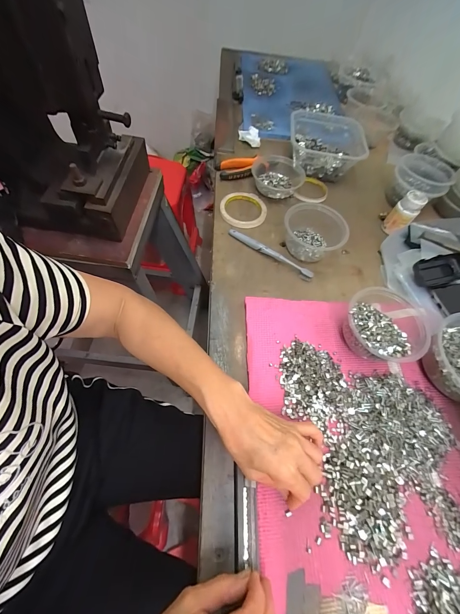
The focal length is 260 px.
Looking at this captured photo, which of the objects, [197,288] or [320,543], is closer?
[320,543]

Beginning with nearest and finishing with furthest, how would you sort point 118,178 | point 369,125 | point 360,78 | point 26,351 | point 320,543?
1. point 26,351
2. point 320,543
3. point 118,178
4. point 369,125
5. point 360,78

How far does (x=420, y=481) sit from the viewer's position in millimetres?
328

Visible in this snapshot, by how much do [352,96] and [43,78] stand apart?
817 millimetres

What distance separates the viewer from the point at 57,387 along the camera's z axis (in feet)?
0.92

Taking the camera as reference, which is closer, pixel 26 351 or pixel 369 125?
pixel 26 351

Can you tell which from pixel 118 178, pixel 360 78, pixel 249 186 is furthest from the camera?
pixel 360 78

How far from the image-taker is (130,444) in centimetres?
43.1

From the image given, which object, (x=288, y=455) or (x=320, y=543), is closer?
(x=288, y=455)

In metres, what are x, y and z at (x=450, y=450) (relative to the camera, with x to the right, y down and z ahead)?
(0.295, 0.191, 0.348)

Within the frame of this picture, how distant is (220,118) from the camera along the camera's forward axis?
0.75m

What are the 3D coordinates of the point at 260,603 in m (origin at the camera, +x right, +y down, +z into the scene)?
(0.027, 0.257, 0.226)

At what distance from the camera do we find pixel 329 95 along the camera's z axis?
84.3cm

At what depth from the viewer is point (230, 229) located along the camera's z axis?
1.686ft

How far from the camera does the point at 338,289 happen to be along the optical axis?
0.48 m

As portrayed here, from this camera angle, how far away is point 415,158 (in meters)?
0.61

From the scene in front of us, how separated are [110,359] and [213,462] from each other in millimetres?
698

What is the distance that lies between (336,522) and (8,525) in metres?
0.33

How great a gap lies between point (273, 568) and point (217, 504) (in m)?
0.08

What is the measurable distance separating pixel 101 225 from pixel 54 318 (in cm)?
28.9

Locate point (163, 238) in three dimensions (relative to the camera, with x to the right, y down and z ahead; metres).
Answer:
(-0.212, -0.217, 0.827)

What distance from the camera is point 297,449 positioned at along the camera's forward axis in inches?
10.50

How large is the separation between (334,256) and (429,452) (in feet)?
1.13
